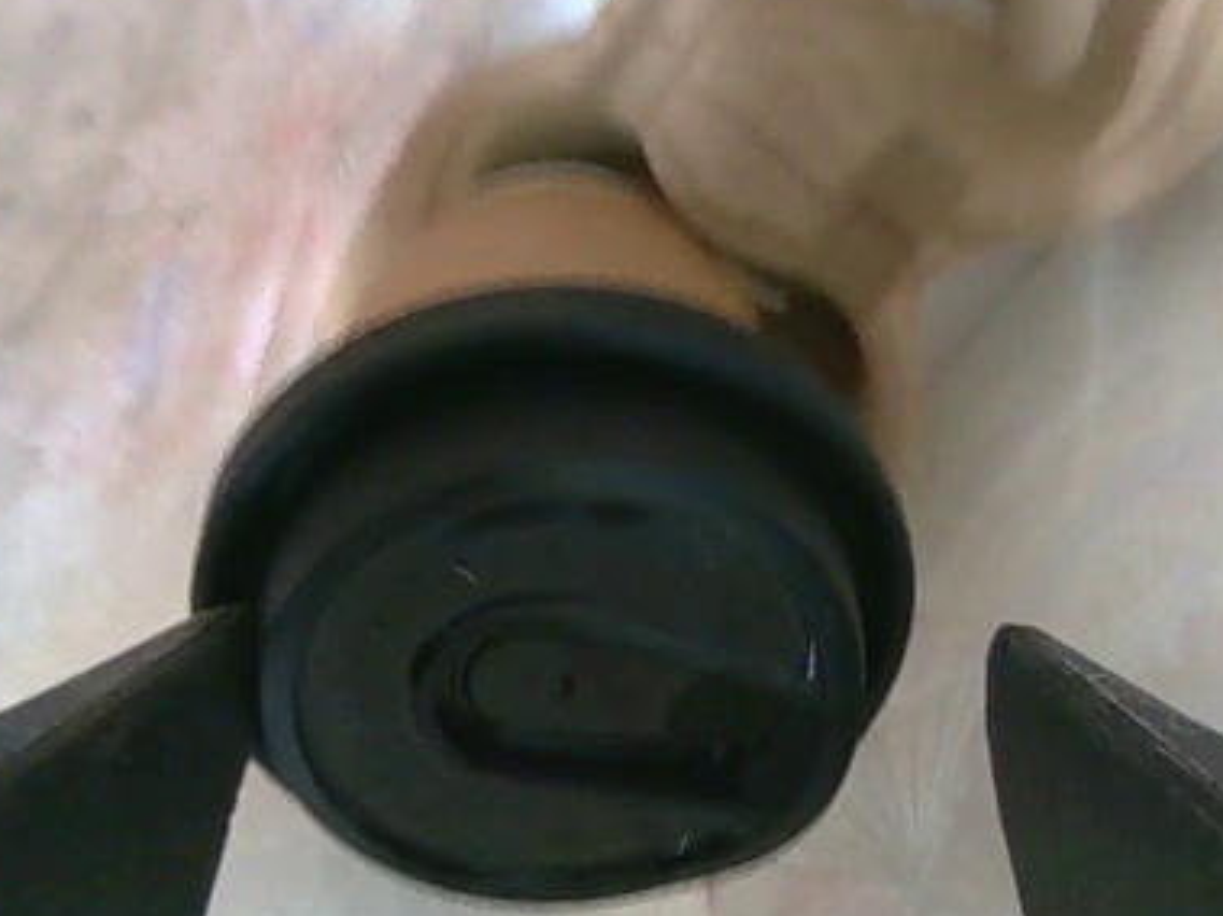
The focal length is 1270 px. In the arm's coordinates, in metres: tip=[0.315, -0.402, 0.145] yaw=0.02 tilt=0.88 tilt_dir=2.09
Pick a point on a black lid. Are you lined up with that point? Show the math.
Black lid: pixel (563, 595)
Where the gripper would land if it went straight down: (620, 651)
Gap right in the picture ~ 0.003 m
Gap up in the picture ~ 0.010 m
Picture right, in the arm's axes = (cos(yaw), sin(yaw)) = (cos(0.02), sin(0.02)) = (1.000, 0.020)
Picture up, in the arm's axes = (-sin(yaw), cos(yaw)) = (-0.020, 1.000)
Move = gap right * picture right + gap up * picture up = 0.003 * (1.000, 0.020) + 0.010 * (-0.020, 1.000) = (0.003, 0.010) m
New position = tip + move = (0.315, -0.402) + (0.003, 0.010) = (0.318, -0.392) m
Length of the move = sqrt(0.003**2 + 0.010**2) = 0.010 m
Lined up (within 0.02 m)? 0.010 < 0.02, so yes
